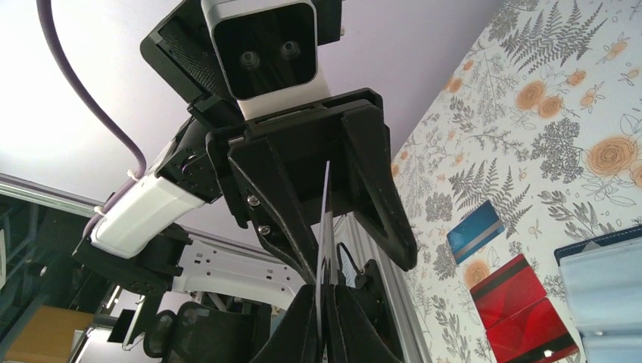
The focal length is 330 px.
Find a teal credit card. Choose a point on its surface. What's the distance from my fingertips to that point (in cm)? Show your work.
Where the fingertips would meet: at (329, 299), depth: about 9.5 cm
Teal credit card: at (480, 227), depth: about 43.6 cm
Ahead = object depth - fingertip depth = 43.6 - 9.5 = 34.1 cm
Right of the fingertips: about 21.1 cm
Down from the fingertips: about 2.4 cm
Total distance = sqrt(ahead^2 + right^2 + down^2) = sqrt(34.1^2 + 21.1^2 + 2.4^2) = 40.2 cm
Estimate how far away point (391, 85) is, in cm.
65.9
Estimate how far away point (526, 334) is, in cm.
33.5
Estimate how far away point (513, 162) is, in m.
0.422
